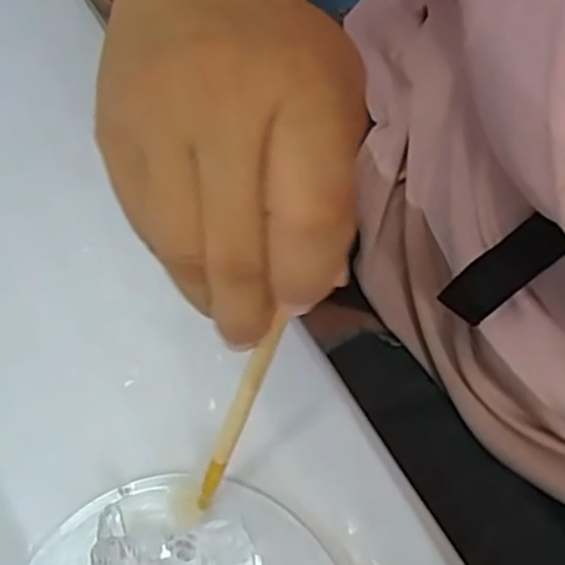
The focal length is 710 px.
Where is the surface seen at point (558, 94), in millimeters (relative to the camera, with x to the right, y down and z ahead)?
(85, -59, 224)

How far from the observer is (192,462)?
28.0 cm

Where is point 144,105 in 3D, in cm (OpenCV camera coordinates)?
(-3.5, -4.5, 17.2)

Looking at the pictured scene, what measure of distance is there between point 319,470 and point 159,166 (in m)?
0.16

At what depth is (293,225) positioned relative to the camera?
0.15 metres

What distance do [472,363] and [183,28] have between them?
0.32 meters

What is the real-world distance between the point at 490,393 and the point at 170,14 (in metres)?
0.32

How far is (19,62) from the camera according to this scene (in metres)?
0.34

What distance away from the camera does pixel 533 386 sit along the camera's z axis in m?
0.39

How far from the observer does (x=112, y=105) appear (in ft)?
0.61

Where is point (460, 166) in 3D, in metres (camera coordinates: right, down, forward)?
(0.094, -0.064, 0.385)

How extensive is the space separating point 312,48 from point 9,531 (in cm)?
21.7

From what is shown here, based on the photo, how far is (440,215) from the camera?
0.41 meters

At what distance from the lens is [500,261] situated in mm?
341

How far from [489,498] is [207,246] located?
0.34 meters

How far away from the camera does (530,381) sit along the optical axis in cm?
38.8

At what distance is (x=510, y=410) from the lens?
1.390ft
